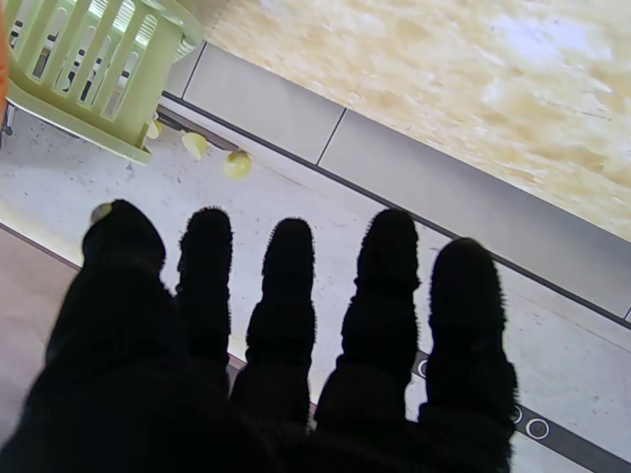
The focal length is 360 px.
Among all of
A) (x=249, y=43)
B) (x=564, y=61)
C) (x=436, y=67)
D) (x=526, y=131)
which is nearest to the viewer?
(x=564, y=61)

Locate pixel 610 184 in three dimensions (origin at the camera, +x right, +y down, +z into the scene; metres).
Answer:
(0.281, -0.049, 0.369)

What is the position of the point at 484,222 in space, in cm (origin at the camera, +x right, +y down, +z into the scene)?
(24.0, -2.0, 53.9)

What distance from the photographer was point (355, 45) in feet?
1.12

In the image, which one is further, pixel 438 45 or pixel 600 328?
pixel 600 328

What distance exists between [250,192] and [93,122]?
0.27 m

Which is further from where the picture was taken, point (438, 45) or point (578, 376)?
point (578, 376)

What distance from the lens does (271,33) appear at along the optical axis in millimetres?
399

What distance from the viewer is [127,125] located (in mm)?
319

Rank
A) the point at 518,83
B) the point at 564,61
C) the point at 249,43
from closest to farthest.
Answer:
the point at 564,61 → the point at 518,83 → the point at 249,43

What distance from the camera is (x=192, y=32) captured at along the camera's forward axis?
1.130 feet

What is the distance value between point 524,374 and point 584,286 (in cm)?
15.1

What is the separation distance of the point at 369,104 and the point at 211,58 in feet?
0.85

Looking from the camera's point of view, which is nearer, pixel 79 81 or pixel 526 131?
pixel 79 81

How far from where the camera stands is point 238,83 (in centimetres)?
53.8

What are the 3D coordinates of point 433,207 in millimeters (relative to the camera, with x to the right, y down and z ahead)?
(169, -41, 540)

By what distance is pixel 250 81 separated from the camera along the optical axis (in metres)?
0.54

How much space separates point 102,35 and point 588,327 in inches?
27.09

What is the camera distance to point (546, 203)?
1.758 feet

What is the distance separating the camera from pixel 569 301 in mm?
541

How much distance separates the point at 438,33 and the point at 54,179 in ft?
1.96

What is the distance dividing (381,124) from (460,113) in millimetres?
151

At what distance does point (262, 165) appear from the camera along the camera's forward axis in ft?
1.78
